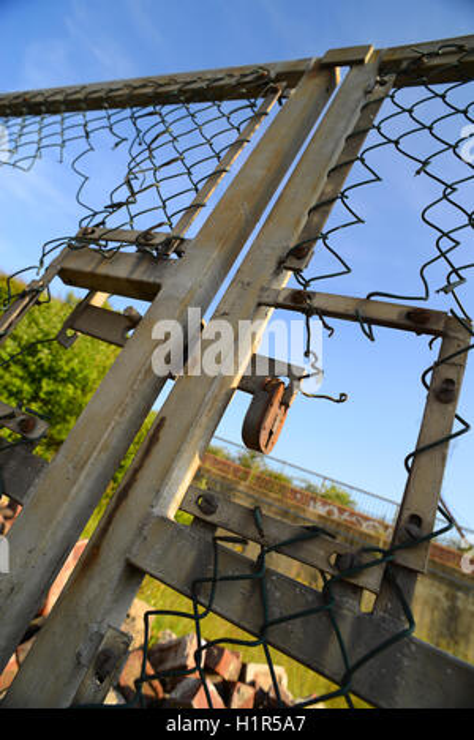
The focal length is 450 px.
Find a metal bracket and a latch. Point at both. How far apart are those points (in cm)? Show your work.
Metal bracket: pixel (131, 239), depth ≈ 56.6 cm
Latch: pixel (267, 401), depth ≈ 43.4 cm
Gap in the image plane ≈ 25.2 cm
Depth gap = 56.6 - 43.4 = 13.2 cm
Distance = √(gap in the image plane² + depth gap²) = √(25.2² + 13.2²) = 28.4 cm
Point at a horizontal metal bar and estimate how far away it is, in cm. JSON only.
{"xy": [278, 534], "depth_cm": 36.9}
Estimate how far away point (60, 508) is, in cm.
40.3
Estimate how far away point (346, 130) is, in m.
0.545
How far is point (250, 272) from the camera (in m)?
0.486
